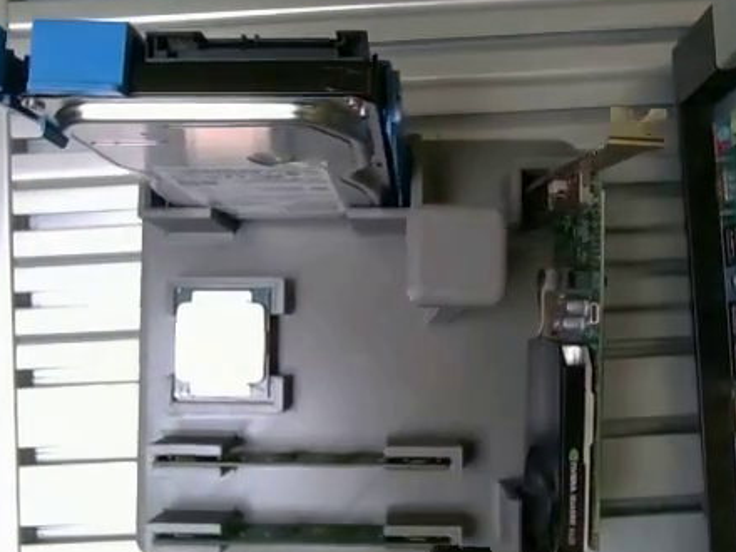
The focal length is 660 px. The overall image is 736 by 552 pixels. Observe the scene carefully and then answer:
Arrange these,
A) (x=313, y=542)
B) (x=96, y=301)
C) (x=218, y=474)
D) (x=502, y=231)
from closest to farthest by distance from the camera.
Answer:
(x=502, y=231), (x=313, y=542), (x=218, y=474), (x=96, y=301)

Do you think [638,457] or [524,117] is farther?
[524,117]

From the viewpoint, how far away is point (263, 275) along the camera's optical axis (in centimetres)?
33.1

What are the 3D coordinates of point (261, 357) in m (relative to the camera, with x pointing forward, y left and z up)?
(0.314, 0.050, -0.039)

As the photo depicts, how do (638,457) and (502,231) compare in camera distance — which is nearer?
(502,231)

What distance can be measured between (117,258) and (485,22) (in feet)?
0.742

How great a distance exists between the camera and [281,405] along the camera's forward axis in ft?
1.026

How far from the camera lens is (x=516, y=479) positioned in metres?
0.309

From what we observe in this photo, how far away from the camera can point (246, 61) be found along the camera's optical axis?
0.612ft

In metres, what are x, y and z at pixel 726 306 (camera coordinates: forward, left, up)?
(0.303, -0.171, -0.015)

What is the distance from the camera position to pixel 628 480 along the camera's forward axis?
1.038 feet

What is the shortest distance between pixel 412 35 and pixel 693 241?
0.580ft

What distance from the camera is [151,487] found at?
32.4cm

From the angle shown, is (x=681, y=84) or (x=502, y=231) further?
(x=681, y=84)

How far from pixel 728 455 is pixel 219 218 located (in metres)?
0.264

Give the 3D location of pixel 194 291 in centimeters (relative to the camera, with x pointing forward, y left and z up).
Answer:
(32.2, 8.3, -0.8)

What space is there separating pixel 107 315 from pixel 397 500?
0.572ft

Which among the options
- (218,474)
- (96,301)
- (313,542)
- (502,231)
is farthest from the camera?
(96,301)

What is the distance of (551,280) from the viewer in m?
0.273

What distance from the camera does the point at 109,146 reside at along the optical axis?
0.217 m

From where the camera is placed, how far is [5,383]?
1.132 ft

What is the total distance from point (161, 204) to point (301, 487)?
149mm

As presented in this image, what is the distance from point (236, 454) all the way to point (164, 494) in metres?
0.043
